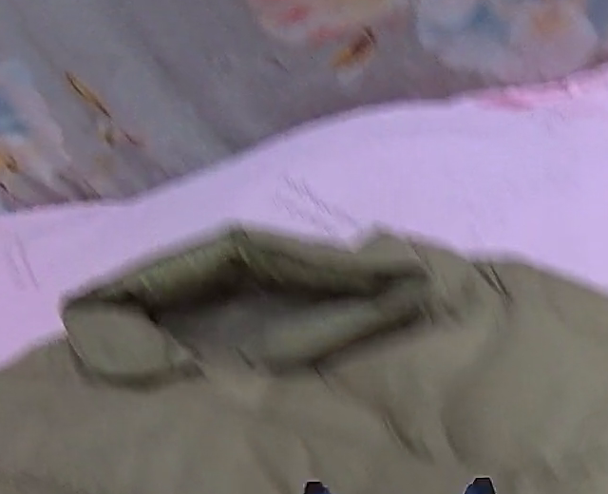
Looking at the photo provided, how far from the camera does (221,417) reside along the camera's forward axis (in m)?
0.315

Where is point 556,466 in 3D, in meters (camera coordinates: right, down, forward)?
(0.095, 0.082, 0.196)

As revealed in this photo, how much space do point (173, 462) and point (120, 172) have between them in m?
0.469

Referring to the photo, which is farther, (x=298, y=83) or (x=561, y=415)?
(x=298, y=83)

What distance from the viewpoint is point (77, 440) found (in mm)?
335

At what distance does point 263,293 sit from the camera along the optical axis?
0.396 meters

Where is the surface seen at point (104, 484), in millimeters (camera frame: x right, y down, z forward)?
(-114, 123, 292)

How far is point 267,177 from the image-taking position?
544 mm

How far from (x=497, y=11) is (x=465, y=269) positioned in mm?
295

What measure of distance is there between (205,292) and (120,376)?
0.083m

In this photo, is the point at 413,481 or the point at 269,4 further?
the point at 269,4

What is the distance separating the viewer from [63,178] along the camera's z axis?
70.6 centimetres

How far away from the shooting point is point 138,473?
0.291 m

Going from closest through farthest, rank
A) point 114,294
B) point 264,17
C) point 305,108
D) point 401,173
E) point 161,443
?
point 161,443, point 114,294, point 401,173, point 264,17, point 305,108

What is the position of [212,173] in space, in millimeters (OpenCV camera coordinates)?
(-97, -79, 614)

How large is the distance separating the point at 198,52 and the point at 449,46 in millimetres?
244

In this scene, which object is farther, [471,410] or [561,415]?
[471,410]

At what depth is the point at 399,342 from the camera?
0.291 metres

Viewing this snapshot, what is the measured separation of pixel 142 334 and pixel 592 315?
27.7 centimetres

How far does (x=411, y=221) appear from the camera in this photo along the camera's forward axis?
16.70 inches

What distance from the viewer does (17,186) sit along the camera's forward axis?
723mm

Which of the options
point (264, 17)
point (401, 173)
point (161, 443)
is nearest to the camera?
point (161, 443)

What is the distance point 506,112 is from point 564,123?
5.7 centimetres
